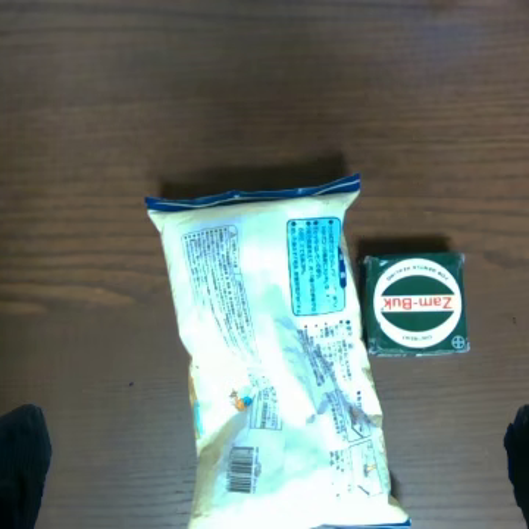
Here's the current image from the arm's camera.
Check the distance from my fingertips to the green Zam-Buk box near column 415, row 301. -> 221 mm
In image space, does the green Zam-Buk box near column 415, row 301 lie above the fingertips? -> yes
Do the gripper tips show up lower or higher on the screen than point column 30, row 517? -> higher
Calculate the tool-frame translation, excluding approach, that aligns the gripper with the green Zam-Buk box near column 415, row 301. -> right: 88 mm; down: 79 mm
